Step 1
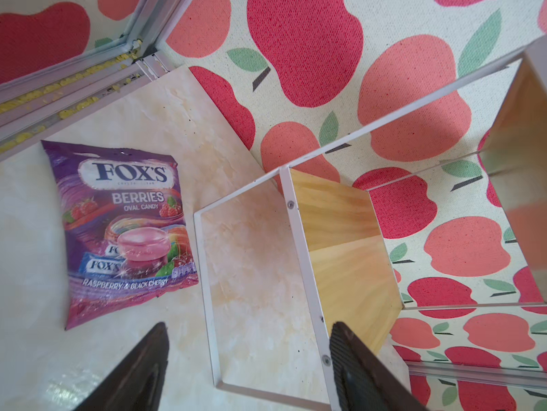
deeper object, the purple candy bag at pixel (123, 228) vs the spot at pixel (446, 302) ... the spot at pixel (446, 302)
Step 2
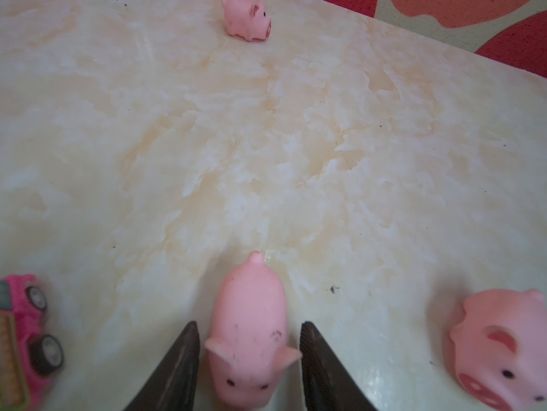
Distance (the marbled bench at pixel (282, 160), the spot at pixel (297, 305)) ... 3.4 inches
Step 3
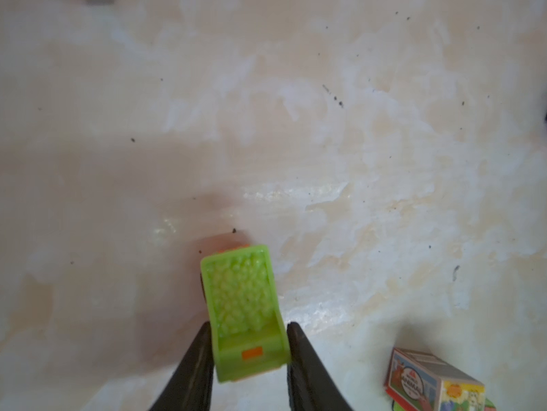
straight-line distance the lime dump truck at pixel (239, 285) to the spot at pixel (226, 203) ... 1.5 inches
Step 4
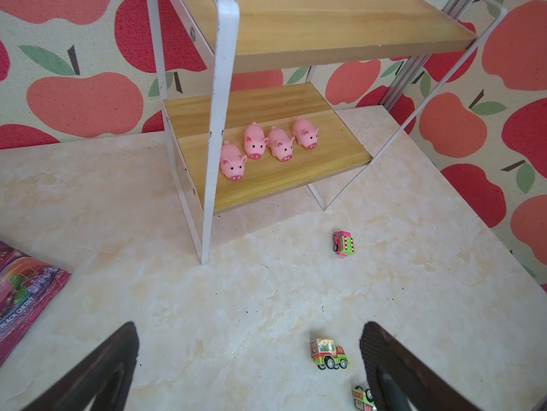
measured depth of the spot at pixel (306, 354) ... 14.8 inches
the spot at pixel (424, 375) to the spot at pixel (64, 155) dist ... 23.5 inches
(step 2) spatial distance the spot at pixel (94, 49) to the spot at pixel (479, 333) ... 12.0 inches
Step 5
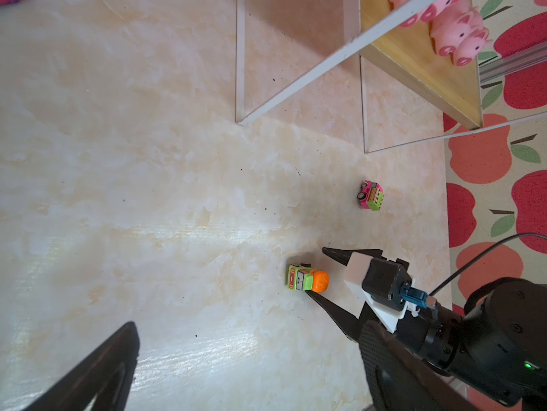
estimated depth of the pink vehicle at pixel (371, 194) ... 16.5 inches
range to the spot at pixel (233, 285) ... 10.5 inches
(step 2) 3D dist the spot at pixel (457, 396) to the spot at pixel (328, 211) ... 3.7 inches
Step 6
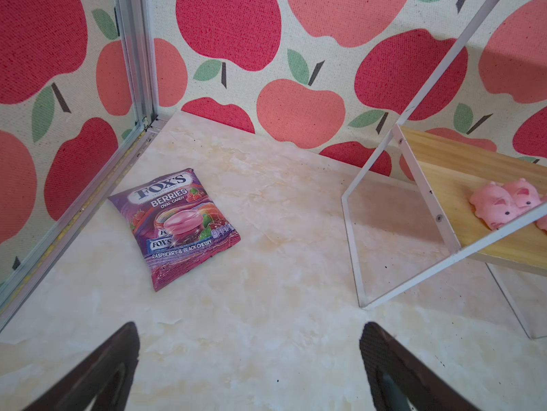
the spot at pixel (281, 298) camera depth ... 12.6 inches
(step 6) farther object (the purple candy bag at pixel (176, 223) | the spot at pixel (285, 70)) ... the spot at pixel (285, 70)
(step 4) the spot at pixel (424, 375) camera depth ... 2.8 inches
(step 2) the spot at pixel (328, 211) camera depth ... 5.7 inches
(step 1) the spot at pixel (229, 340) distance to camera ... 12.2 inches
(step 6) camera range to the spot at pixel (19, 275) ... 10.8 inches
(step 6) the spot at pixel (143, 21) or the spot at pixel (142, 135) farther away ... the spot at pixel (142, 135)
